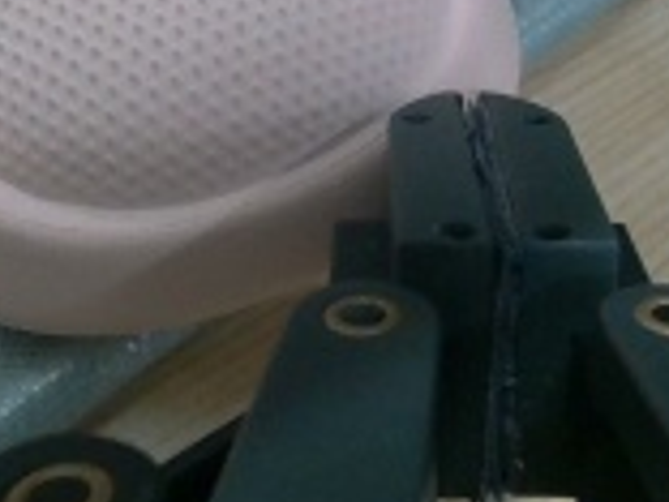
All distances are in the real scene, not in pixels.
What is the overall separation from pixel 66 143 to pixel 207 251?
0.064ft

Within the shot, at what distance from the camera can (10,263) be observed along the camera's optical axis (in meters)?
0.104

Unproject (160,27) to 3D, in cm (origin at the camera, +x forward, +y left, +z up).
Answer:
(10.7, 2.0, 2.6)

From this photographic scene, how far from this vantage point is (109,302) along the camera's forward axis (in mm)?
109

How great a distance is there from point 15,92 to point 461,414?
6.0 cm

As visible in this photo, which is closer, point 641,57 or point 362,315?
point 362,315

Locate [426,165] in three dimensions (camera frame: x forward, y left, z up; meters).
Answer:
(0.088, -0.009, 0.008)

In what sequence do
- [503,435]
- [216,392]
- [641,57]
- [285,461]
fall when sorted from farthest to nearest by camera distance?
1. [641,57]
2. [216,392]
3. [503,435]
4. [285,461]

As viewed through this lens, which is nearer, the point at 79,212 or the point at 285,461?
the point at 285,461

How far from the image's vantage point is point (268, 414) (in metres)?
0.066

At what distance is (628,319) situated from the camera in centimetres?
7.4

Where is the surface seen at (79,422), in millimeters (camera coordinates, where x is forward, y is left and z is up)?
(124, 33, -22)

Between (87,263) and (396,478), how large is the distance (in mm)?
57

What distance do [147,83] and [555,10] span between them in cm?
7.3

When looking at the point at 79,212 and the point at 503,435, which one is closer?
the point at 503,435

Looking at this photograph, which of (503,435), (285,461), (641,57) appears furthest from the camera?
(641,57)

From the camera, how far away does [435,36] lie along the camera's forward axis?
0.349ft

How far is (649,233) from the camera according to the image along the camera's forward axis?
139 millimetres

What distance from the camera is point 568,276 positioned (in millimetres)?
79

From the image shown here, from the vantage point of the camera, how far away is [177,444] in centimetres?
12.3

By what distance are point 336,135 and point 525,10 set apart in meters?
0.057

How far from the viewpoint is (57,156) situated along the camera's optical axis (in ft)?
0.336

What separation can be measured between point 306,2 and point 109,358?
0.168 feet
